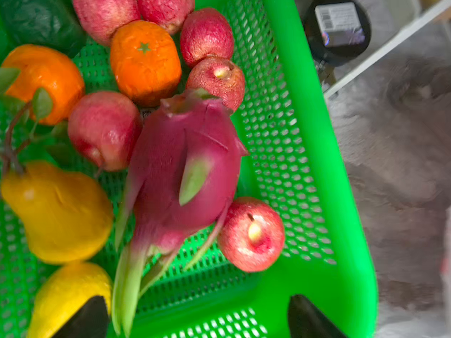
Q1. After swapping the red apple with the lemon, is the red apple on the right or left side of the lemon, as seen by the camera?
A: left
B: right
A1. A: left

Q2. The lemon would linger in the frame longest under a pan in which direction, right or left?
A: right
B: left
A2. B: left

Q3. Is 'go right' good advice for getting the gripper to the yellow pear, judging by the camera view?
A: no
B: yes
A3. A: no

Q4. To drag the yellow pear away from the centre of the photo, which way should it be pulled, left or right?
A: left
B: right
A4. A: left

